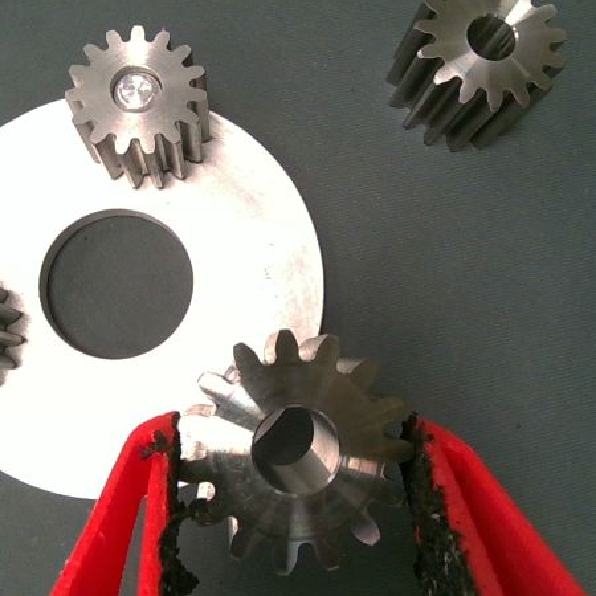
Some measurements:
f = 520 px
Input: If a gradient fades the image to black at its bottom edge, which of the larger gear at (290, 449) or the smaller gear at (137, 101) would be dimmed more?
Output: the larger gear
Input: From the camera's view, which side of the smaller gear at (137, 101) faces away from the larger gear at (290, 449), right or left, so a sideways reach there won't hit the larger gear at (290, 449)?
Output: left
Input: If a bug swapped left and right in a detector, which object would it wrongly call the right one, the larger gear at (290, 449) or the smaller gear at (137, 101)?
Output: the smaller gear
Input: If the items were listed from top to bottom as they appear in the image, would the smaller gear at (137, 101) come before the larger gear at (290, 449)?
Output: yes
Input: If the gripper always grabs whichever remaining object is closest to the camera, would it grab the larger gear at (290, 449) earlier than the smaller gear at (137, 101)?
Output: yes
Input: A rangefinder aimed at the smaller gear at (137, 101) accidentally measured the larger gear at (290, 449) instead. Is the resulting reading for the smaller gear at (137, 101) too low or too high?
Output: too low
